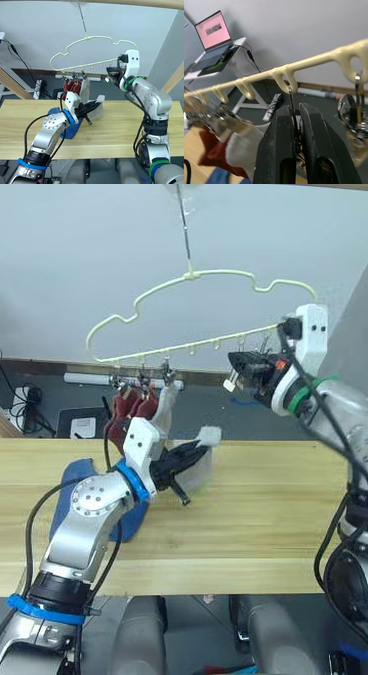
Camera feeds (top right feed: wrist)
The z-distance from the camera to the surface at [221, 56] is 104.9 cm.
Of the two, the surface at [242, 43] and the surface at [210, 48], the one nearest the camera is the surface at [242, 43].
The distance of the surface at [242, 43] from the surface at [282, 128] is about 111.2 cm.
